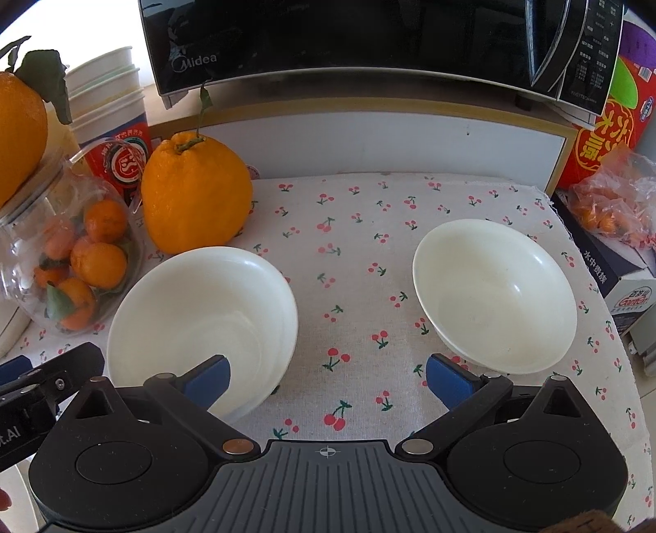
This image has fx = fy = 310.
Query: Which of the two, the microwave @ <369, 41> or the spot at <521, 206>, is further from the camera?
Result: the spot at <521, 206>
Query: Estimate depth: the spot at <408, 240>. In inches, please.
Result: approximately 9.8 in
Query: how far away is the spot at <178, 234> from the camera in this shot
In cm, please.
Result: approximately 20.4 cm
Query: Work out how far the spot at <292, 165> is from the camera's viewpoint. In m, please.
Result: approximately 0.320 m
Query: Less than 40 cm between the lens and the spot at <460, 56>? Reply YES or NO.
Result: YES
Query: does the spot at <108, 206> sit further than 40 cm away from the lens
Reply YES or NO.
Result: NO
